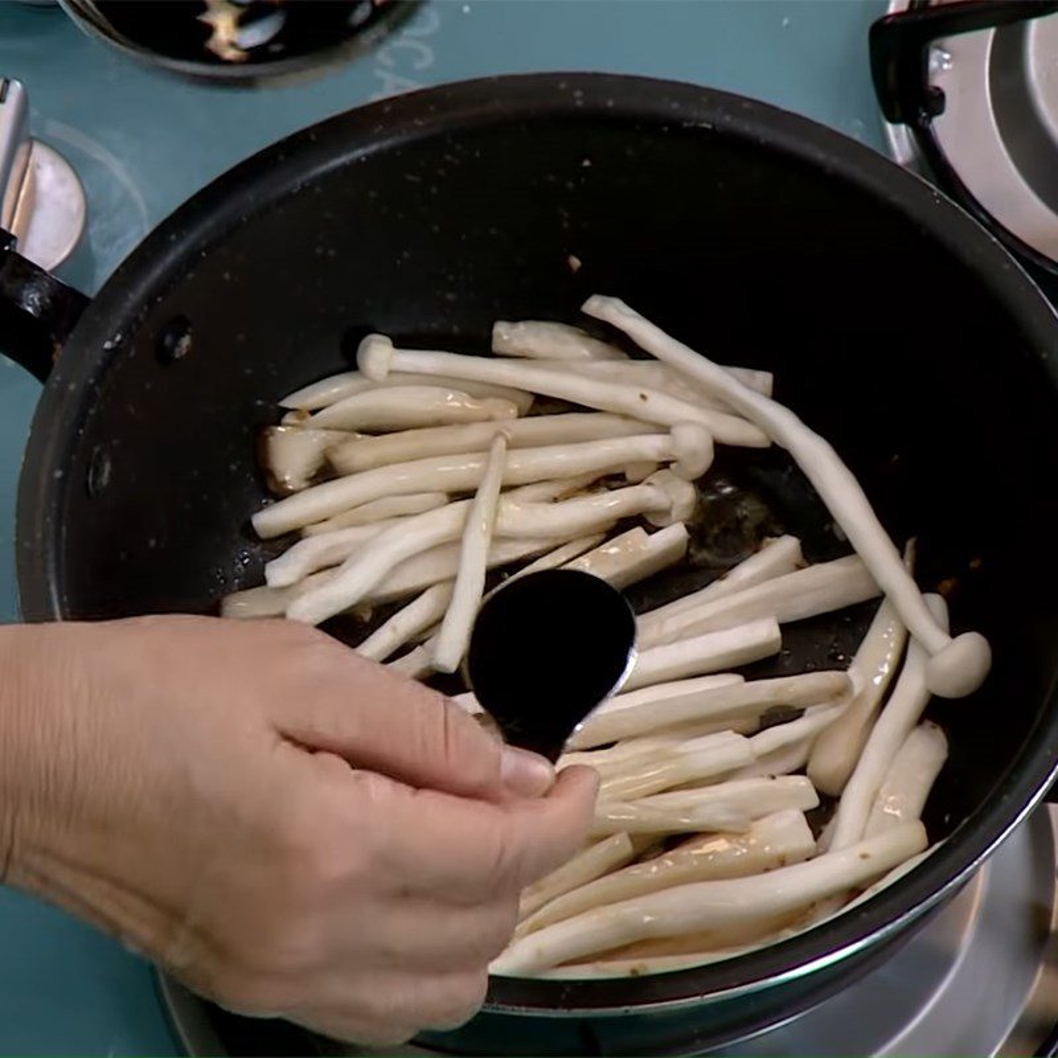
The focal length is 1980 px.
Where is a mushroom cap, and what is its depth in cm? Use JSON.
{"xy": [959, 667], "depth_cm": 47.4}
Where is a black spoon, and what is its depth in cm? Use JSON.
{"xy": [549, 655], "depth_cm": 44.6}
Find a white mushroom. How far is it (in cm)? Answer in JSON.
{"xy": [709, 902], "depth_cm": 43.8}
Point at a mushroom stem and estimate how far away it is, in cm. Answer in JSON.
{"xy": [459, 478], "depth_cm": 51.3}
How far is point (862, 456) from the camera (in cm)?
52.3
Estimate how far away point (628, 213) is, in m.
0.507
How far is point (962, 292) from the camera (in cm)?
46.3
